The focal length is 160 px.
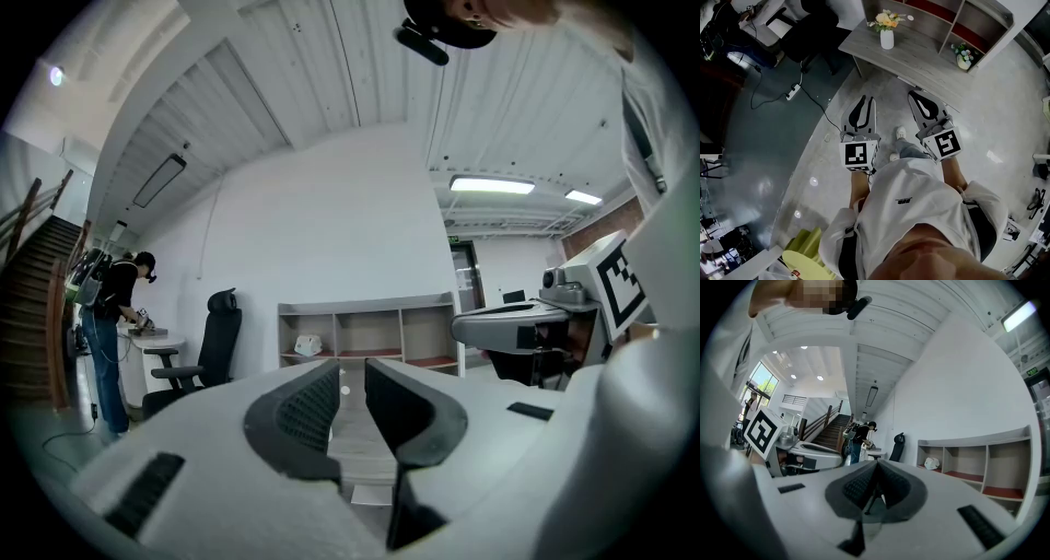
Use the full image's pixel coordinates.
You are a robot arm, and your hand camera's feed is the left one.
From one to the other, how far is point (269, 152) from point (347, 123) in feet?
2.687

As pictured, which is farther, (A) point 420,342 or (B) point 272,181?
(B) point 272,181

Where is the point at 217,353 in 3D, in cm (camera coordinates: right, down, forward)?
(-82.0, 46.4, 79.9)

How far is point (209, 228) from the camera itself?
1276 millimetres

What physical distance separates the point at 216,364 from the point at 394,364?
117.5cm

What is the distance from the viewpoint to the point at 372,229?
957 mm

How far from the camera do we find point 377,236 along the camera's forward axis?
941mm

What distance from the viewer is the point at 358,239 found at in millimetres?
958

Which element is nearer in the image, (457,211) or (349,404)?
(349,404)

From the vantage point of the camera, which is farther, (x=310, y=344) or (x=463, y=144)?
(x=463, y=144)

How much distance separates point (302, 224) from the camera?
1056 millimetres

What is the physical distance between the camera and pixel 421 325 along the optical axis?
79.1cm

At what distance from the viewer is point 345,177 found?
108.2 centimetres

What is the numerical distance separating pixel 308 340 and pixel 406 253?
27.33 inches

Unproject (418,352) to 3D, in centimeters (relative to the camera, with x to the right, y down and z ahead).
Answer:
(34.1, 38.0, 76.6)

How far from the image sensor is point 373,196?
39.64 inches

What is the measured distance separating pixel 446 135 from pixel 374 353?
6.789 feet

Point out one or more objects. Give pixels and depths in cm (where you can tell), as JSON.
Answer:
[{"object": "office chair", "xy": [212, 339], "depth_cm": 87.4}, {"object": "person", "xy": [115, 316]}, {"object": "wooden shelf", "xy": [370, 335], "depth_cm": 83.0}]
